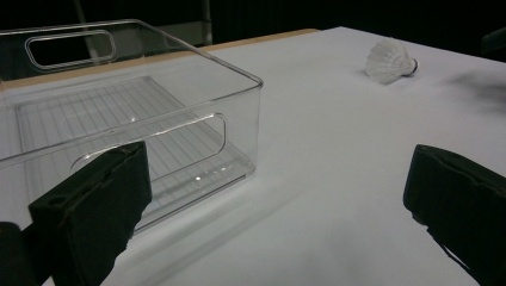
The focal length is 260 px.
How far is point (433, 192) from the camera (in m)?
0.075
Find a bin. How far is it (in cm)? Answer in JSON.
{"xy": [119, 113], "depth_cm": 28.6}
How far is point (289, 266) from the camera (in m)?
0.154
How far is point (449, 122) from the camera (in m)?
0.296
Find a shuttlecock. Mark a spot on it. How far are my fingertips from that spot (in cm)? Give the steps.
Where the fingertips would meet: pixel (275, 160), depth ≈ 11.4 cm
Shuttlecock: pixel (389, 61), depth ≈ 38.7 cm
Forward = object depth - fingertip depth = 38.7 - 11.4 = 27.3 cm
Right of the fingertips ≈ 19.5 cm
Down from the fingertips ≈ -13.1 cm
Distance = √(forward² + right² + down²) = √(27.3² + 19.5² + (-13.1)²) = 36.0 cm
